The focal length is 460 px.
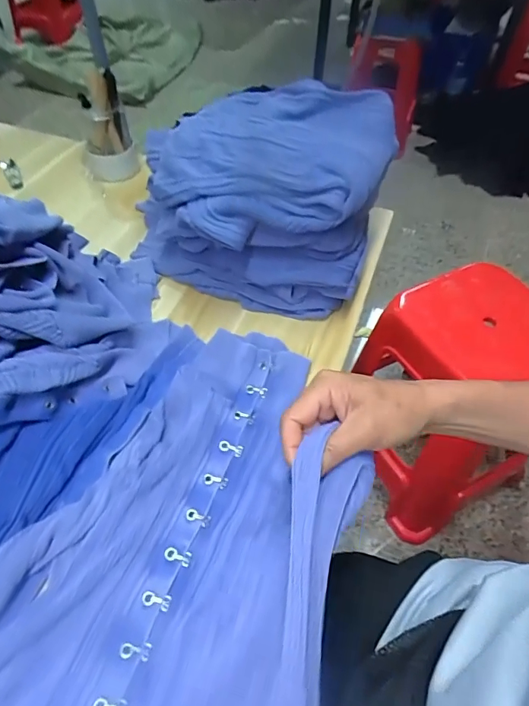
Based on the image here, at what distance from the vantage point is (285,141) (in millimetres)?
521

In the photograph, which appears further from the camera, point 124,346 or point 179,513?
point 124,346

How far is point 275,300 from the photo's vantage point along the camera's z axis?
1.909 ft

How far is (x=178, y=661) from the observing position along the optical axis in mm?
348

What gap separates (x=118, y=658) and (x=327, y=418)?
0.799ft

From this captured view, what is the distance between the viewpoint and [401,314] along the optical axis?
93.5cm

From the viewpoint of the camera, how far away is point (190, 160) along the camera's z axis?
1.737ft

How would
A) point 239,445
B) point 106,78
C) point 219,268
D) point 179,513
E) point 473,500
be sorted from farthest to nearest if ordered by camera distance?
point 473,500 > point 106,78 > point 219,268 > point 239,445 > point 179,513

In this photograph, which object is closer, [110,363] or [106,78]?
[110,363]

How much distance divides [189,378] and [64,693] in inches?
11.19

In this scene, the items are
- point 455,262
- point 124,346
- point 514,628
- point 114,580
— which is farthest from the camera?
point 455,262

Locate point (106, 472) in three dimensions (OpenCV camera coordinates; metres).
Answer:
(-0.151, 0.115, 0.437)

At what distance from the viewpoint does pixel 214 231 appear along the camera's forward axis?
502mm

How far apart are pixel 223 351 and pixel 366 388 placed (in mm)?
227

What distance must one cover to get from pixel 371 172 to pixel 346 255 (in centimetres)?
9.3

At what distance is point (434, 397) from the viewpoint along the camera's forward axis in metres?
0.371

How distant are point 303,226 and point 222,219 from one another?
89 millimetres

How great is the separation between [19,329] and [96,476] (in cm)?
15.8

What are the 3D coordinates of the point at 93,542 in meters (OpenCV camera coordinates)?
(-0.145, 0.161, 0.387)

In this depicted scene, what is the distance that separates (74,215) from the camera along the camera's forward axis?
802 mm

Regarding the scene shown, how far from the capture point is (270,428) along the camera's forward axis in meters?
0.475

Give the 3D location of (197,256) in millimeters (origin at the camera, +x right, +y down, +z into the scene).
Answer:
(-87, -125, 586)

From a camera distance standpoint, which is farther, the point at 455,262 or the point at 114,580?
the point at 455,262
